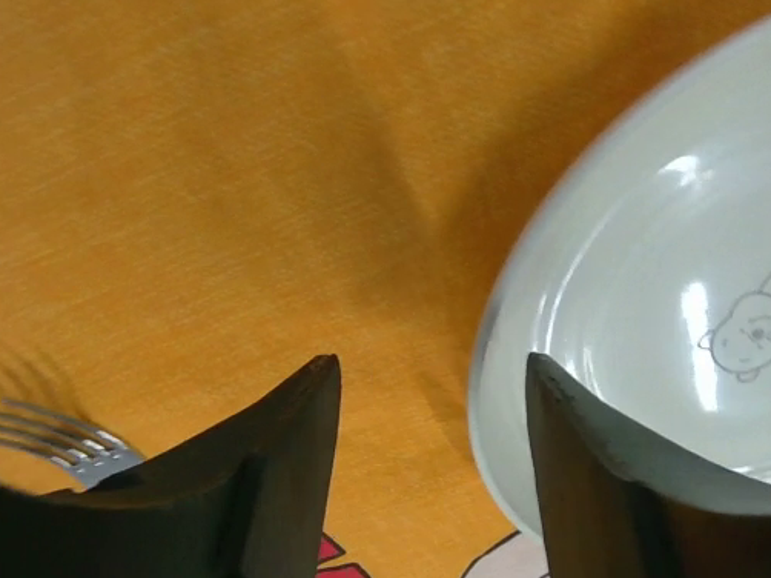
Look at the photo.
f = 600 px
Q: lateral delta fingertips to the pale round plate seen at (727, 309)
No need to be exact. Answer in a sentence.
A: The horizontal offset in the image from the tool tip to the pale round plate seen at (727, 309) is 88 millimetres to the right.
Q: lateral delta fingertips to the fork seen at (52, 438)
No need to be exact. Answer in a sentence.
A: The horizontal offset in the image from the tool tip to the fork seen at (52, 438) is 117 millimetres to the left.
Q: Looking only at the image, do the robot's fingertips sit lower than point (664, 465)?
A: No.
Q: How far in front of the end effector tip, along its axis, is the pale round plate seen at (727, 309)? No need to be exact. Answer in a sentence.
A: In the gripper's forward direction, the gap from the tips to the pale round plate seen at (727, 309) measures 30 millimetres.
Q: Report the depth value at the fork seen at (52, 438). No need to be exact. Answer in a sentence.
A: The fork seen at (52, 438) has a depth from the camera of 184 millimetres.
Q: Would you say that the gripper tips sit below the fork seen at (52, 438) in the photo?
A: No.
